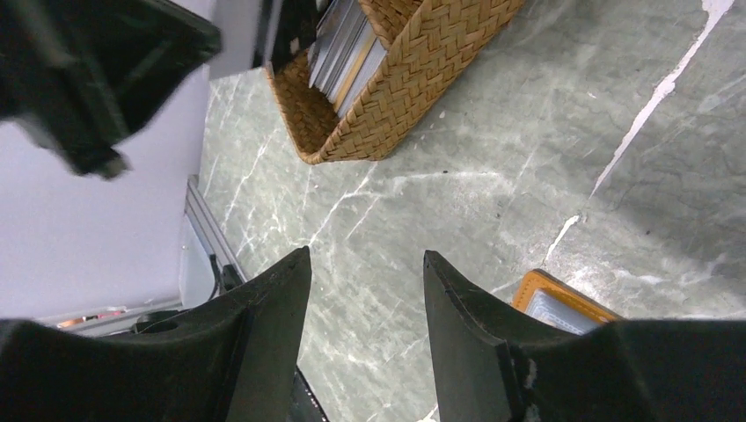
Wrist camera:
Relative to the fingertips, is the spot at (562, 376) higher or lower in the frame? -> lower
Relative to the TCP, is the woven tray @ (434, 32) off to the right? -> yes
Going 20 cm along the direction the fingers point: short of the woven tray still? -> no
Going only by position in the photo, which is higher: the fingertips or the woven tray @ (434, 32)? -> the woven tray @ (434, 32)
